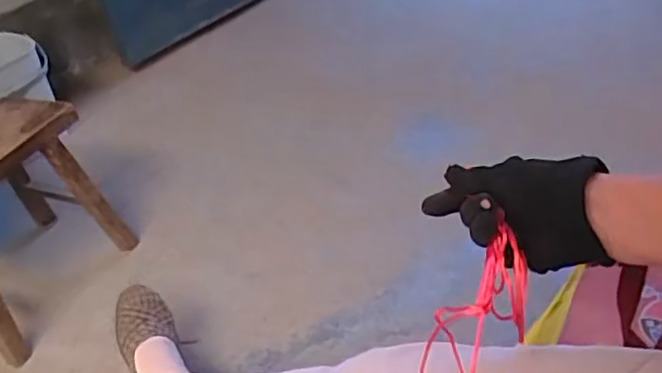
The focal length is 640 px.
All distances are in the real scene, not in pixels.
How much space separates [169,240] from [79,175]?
0.21m

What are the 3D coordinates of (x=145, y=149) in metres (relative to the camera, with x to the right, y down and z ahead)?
(-0.434, -0.086, 1.503)

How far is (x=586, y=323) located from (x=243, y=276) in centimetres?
56.2

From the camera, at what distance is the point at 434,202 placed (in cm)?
50.2

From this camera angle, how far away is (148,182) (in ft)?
4.61

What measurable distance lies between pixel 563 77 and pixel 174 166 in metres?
0.93

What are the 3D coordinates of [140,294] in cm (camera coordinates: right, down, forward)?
(-26.9, 15.2, 90.7)

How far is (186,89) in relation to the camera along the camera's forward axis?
172.0cm

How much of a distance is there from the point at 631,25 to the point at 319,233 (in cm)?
92.4

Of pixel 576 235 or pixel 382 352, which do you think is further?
pixel 382 352

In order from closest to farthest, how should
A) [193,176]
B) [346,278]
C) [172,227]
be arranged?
[346,278], [172,227], [193,176]

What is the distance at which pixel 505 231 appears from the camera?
44.9 centimetres

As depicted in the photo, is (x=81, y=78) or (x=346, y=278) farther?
(x=81, y=78)

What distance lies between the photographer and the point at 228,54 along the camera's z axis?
178.3 centimetres

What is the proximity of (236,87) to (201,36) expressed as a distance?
0.562 ft

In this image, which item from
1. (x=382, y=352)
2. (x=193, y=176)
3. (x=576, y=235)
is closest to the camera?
(x=576, y=235)

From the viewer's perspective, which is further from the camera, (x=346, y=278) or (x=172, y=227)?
(x=172, y=227)

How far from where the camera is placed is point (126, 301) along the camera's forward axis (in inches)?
35.29

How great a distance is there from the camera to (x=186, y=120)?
1.67 metres

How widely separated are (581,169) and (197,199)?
1.01 m

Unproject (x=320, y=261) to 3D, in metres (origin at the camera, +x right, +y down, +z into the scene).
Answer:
(-0.018, 0.131, 1.118)

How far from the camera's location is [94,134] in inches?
56.77

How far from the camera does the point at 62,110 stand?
1102 millimetres
